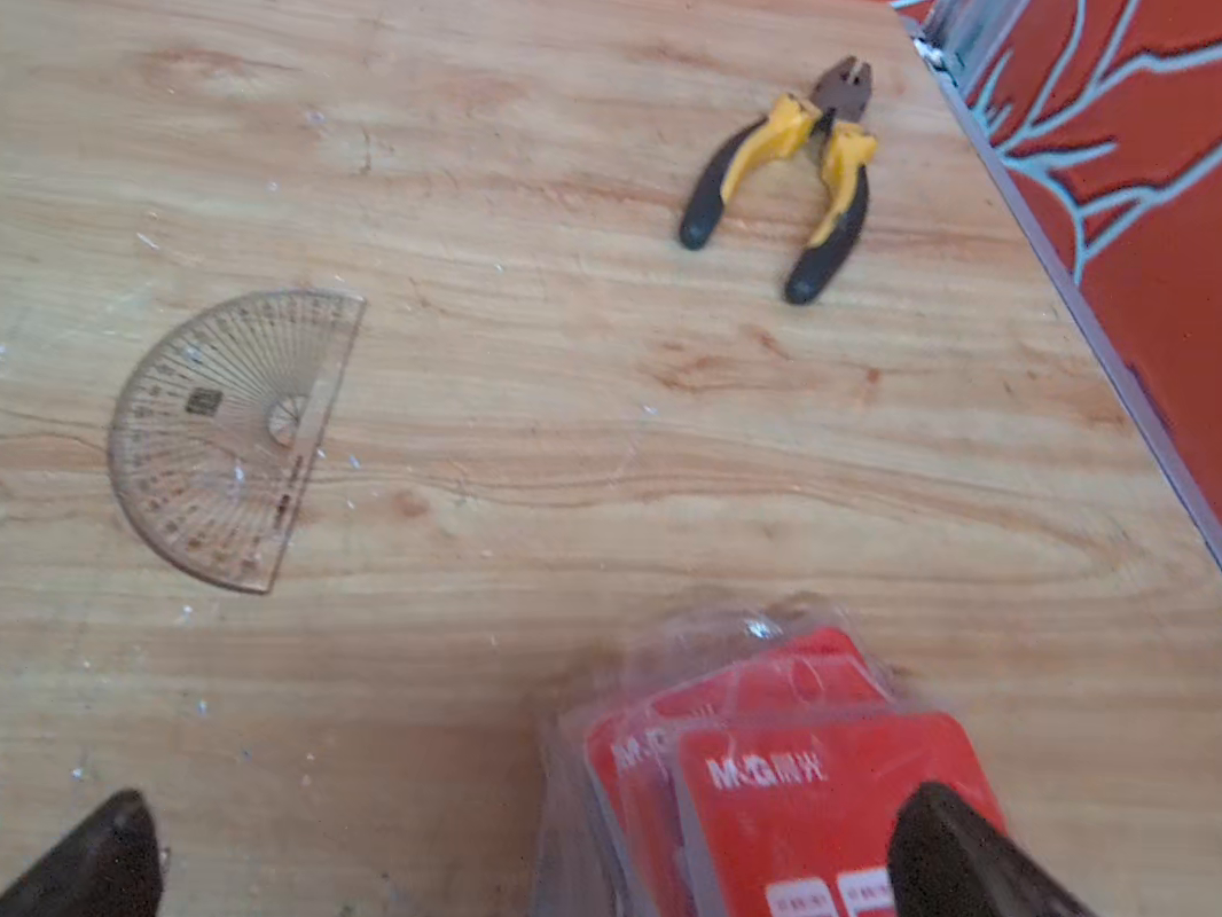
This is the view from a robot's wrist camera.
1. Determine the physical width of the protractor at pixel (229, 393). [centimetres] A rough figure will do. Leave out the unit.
6
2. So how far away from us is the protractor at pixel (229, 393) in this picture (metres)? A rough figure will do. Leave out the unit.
0.22
